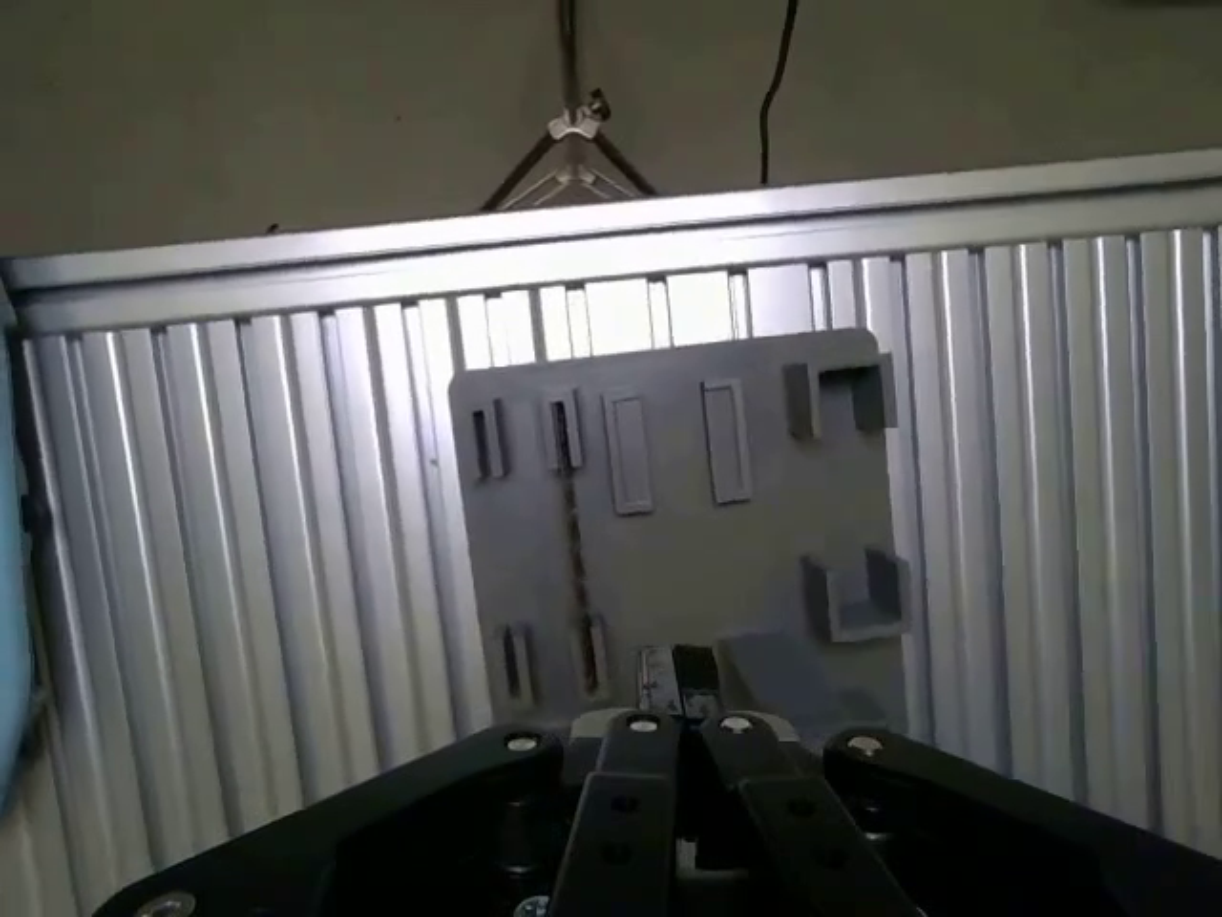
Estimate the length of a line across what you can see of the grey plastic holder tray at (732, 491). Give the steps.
Physical span ≈ 20.4 cm
Edges: (472, 565), (890, 527)
Span in pixels = √((890 - 472)² + (565 - 527)²) = 420 px
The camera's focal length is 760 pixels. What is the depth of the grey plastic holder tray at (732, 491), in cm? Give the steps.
Depth = focal length · physical span / span in pixels = 760 · 20.4 / 420 = 36.9 cm
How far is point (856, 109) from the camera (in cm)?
109.9
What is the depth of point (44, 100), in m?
1.057
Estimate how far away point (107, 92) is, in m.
1.057
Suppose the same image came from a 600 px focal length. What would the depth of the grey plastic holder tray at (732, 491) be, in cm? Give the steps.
Depth = focal length · physical span / span in pixels = 600 · 20.4 / 420 = 29.1 cm
